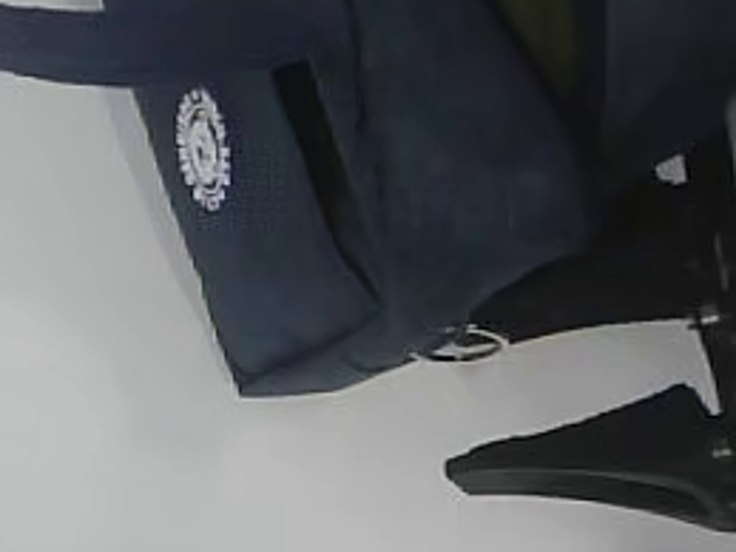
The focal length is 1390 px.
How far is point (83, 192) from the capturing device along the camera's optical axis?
1.456 ft

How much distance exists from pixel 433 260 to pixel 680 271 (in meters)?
0.053

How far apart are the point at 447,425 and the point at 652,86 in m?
0.190

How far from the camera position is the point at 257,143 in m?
0.348

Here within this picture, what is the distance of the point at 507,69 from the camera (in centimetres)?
29.0

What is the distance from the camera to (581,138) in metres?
0.291

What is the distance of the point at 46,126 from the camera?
44.6cm

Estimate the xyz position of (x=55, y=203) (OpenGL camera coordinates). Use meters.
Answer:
(-0.100, 0.023, -0.441)

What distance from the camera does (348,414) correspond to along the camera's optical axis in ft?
1.463

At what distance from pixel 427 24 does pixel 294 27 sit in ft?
0.091

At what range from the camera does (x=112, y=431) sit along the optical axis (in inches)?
16.94

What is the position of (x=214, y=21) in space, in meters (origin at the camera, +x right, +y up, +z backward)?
(-0.032, 0.053, -0.292)

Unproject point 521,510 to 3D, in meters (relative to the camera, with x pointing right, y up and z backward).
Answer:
(0.049, -0.076, -0.451)

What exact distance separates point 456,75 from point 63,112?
197 mm

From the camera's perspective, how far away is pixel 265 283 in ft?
1.229

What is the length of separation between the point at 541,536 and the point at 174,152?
17.0cm

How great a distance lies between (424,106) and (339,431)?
17.9 centimetres

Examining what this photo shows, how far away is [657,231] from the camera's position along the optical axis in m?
0.305
